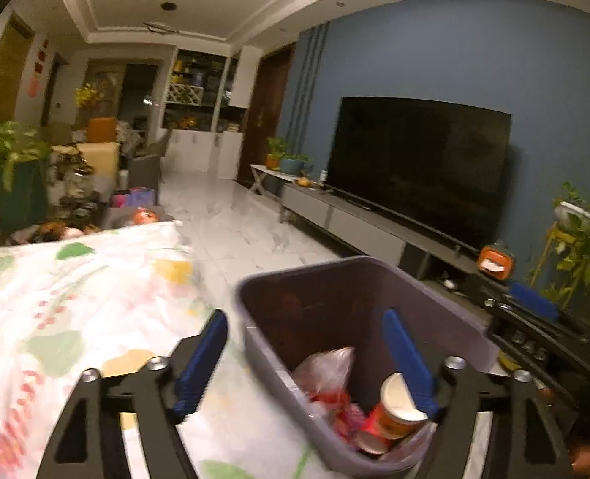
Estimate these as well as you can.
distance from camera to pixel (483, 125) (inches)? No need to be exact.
Approximately 41 inches
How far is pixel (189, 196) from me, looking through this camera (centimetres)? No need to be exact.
Approximately 280 centimetres
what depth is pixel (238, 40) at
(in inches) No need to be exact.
Approximately 130 inches
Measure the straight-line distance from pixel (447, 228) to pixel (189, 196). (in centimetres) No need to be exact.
Approximately 262 centimetres
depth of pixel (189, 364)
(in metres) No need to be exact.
Approximately 0.07 metres
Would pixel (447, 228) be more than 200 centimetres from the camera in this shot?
No
